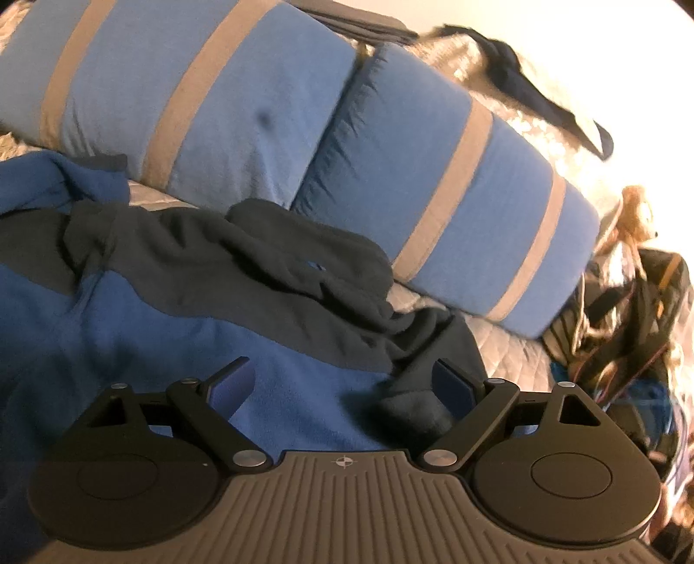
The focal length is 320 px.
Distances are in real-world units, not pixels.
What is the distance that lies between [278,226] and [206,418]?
259 mm

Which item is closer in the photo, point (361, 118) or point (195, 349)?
point (195, 349)

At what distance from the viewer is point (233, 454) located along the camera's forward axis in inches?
2.44

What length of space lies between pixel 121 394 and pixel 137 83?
1.153 ft

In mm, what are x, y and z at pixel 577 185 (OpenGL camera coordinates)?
(485, 217, -514)

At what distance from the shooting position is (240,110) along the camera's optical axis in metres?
0.317

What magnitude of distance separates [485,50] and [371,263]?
1.420 feet

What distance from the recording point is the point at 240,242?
0.274m

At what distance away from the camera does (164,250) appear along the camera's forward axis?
0.232 m

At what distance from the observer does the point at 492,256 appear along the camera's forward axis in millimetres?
444

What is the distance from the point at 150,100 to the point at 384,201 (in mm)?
314

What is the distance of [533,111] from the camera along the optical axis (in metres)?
0.435

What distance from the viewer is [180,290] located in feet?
0.757

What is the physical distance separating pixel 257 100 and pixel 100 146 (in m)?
0.195

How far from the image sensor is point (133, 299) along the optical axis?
194 mm

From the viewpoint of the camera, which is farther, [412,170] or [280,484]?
[412,170]

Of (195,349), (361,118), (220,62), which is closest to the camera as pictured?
(195,349)

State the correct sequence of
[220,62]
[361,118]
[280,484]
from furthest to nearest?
1. [361,118]
2. [220,62]
3. [280,484]

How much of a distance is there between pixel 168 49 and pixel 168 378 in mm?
343

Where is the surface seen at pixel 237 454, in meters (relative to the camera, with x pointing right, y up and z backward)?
(-0.023, -0.036, -0.062)

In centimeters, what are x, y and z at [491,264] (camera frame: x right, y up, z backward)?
(22.2, 3.8, -44.9)

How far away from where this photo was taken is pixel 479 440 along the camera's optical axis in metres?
0.064

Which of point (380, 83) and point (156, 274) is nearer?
point (156, 274)
